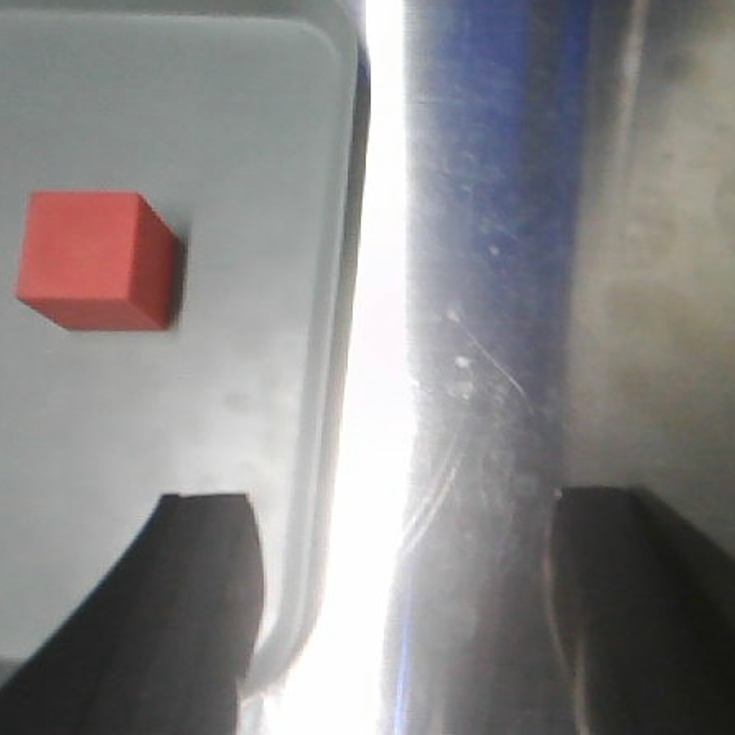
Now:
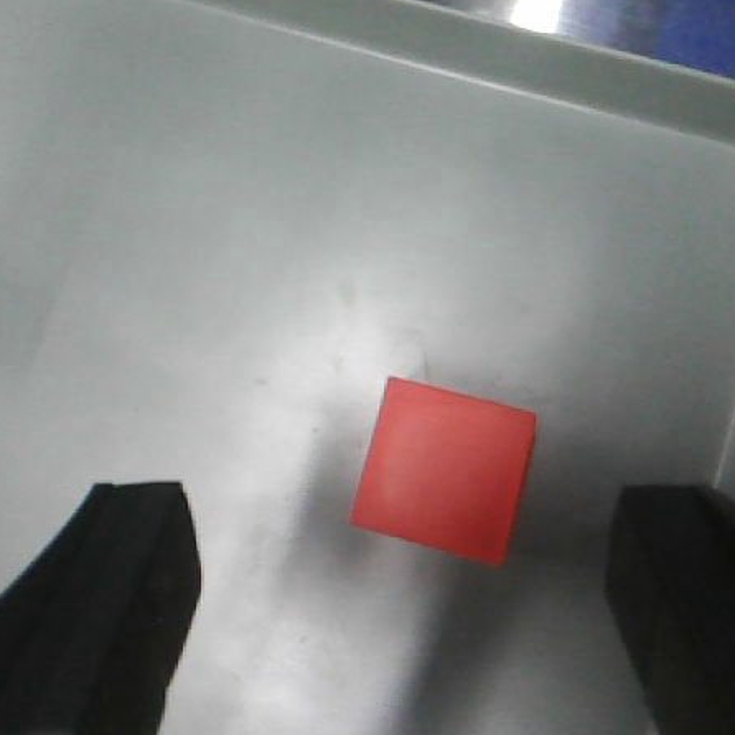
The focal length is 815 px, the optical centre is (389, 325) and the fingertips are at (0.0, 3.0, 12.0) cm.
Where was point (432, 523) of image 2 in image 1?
[74, 280]
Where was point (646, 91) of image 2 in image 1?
out of view
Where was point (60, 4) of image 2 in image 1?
out of view
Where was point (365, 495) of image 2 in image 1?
[23, 272]
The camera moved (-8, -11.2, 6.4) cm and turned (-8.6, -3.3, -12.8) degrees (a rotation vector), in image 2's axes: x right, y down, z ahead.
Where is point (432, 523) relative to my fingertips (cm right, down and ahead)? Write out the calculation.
In image 1: (74, 280)
Lens distortion: small
With the camera's turn undone = (74, 280) rotated by (8.6, 3.3, 12.8) degrees = (151, 94)
Parallax in y = 94 - 523 = -429 px
Pixels from centre = 94 - 325 = -231 px
Depth = (focal length × move down - pixels from centre × move ahead) / parallax = (815 × (-11.2) - (-231) × 6.4) / (-429) = (-9128 - (-1478.4)) / (-429) = -7649.6 / (-429) = 17.8 cm
Right of the camera = (x - centre x) × depth / focal length = (432 - 389) × 17.8 / 815 = 0.9 cm
Down from the camera = (y - centre y) × depth / focal length = (523 - 325) × 17.8 / 815 = 4.3 cm
From the fingertips = (right, down, depth) - fingertips = (0.9, 4.3, 17.8) - (0.0, 3.0, 12.0) = (0.9, 1.3, 5.8) cm
Between the fingers? no
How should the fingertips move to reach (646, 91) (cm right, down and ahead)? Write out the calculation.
In image 1: out of view, so can't triangulate
Depth by eye ≈ 21.7 cm
Right of the camera = (x - centre x) × depth / focal length = (646 - 389) × 21.7 / 815 = 6.8 cm
Down from the camera = (y - centre y) × depth / focal length = (91 - 325) × 21.7 / 815 = -6.2 cm
From the fingertips = (right, down, depth) - fingertips = (6.8, -6.2, 21.7) - (0.0, 3.0, 12.0) = (6.8, -9.2, 9.7) cm
Between the fingers? no
